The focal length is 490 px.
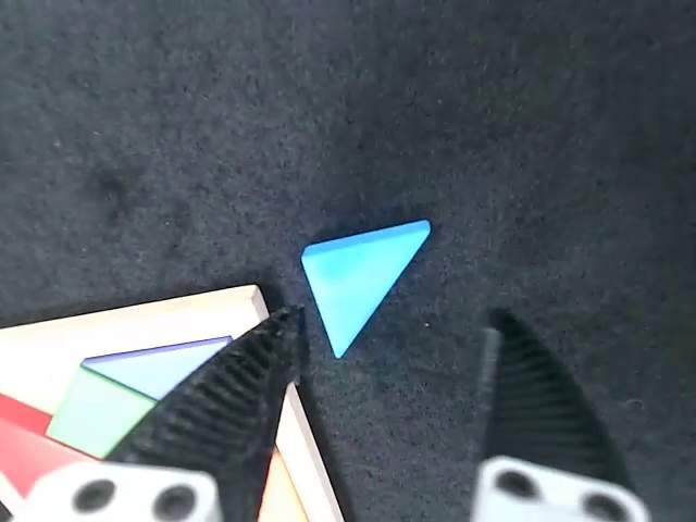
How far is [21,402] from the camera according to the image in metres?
0.170

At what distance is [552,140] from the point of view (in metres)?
0.121

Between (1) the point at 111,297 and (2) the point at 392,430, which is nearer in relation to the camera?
(1) the point at 111,297

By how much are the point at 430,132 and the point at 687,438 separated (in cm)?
14.3

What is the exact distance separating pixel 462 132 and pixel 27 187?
0.116 m

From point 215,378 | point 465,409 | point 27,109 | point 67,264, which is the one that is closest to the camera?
point 215,378

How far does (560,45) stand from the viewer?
111 mm

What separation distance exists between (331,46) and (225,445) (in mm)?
87

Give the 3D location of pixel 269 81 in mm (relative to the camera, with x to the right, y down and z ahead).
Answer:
(-17, -41, 117)

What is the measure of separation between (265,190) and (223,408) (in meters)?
0.059

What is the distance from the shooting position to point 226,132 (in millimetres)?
124

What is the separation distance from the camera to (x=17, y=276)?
0.488 feet

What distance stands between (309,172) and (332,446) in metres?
0.104

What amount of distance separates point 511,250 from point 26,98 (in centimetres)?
13.1

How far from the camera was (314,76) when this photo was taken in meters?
0.116

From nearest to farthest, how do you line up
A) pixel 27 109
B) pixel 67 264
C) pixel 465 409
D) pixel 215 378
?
1. pixel 215 378
2. pixel 27 109
3. pixel 67 264
4. pixel 465 409

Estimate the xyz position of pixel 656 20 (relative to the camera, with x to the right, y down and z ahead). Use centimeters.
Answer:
(6.8, -5.1, 10.7)

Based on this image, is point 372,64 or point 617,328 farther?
point 617,328

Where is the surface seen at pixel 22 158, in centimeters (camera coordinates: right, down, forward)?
(-8.4, -2.5, 13.0)

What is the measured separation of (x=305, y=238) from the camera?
138 mm

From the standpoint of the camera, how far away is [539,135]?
0.121m

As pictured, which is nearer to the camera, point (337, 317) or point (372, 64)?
point (372, 64)

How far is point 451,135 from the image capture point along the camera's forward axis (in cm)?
12.2
